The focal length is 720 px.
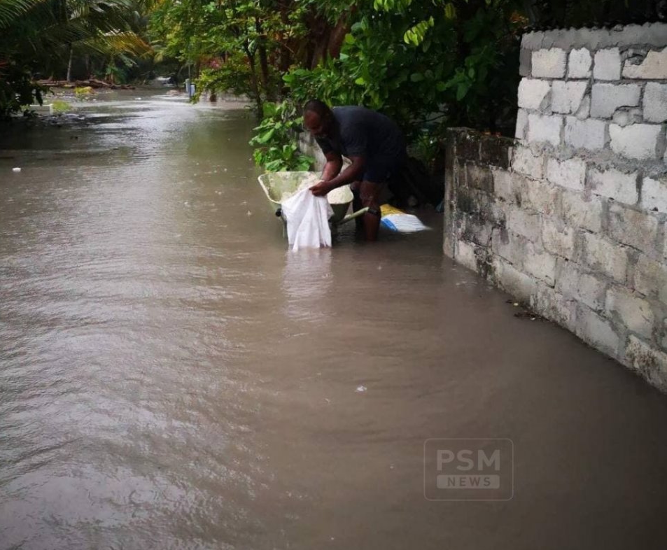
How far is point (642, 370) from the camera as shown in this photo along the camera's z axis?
12.4 feet

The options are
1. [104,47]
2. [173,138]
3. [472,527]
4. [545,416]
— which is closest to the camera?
[472,527]

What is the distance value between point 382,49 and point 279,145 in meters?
2.96

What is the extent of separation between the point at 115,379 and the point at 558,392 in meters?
2.37

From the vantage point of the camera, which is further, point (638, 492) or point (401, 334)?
point (401, 334)

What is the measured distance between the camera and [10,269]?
236 inches

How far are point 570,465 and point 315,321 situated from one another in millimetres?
2100

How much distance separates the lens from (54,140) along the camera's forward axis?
50.7 feet

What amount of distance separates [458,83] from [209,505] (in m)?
4.37

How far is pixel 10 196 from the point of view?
30.0 ft

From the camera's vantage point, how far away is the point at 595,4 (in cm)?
492

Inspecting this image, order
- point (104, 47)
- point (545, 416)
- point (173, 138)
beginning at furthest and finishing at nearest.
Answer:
point (104, 47), point (173, 138), point (545, 416)

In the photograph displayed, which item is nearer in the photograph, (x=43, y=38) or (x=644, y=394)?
(x=644, y=394)

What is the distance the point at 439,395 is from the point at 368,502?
993 mm

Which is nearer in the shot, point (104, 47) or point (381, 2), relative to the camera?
point (381, 2)

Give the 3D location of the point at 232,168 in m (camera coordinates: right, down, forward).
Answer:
(-1.57, -1.64, 11.16)

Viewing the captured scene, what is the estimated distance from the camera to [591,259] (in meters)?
4.16

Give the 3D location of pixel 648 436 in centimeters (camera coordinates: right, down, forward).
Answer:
(144, 74, 330)

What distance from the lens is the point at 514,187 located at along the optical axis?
499 centimetres

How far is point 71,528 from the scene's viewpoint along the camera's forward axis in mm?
2742

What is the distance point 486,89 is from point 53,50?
14.4 metres

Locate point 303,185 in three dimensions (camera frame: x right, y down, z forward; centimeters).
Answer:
(-30, -90, 731)

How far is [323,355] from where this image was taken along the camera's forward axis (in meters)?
4.25
